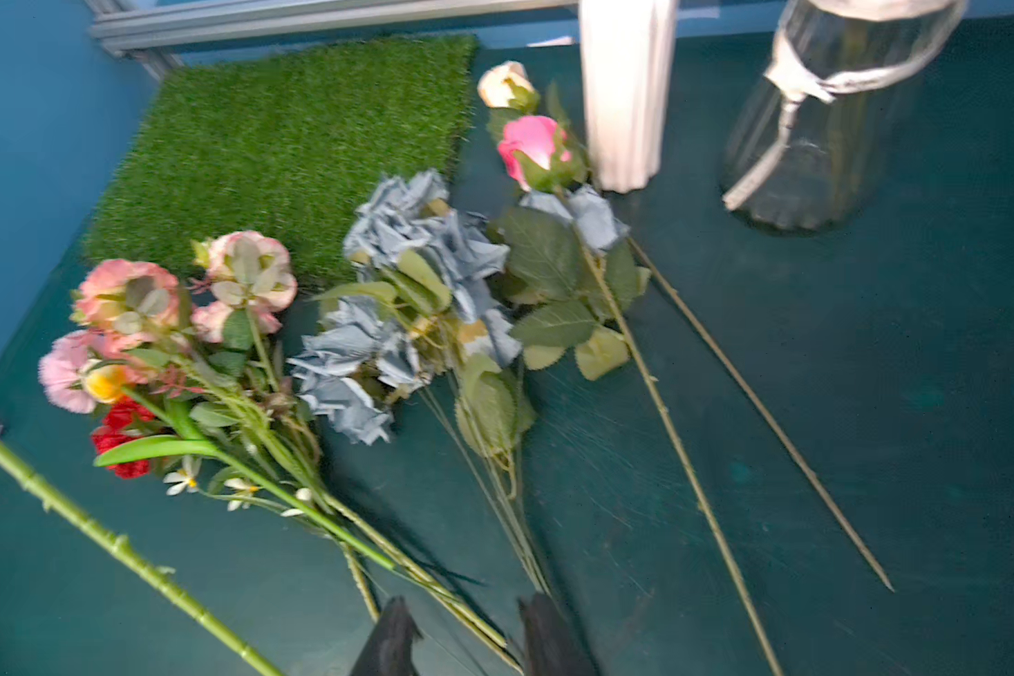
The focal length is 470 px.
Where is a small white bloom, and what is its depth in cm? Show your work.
Location: (506, 74)
Edges: (480, 97), (525, 75)
Size in pixels = √((525 − 480)² + (97 − 75)²) = 50 px
Actual size ≈ 4.6 cm
Distance from the camera = focal length × actual size / size in pixels = 470 × 4.6 / 50 = 43.2 cm
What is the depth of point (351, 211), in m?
0.48
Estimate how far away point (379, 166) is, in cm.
49.2
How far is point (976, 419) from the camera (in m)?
0.28
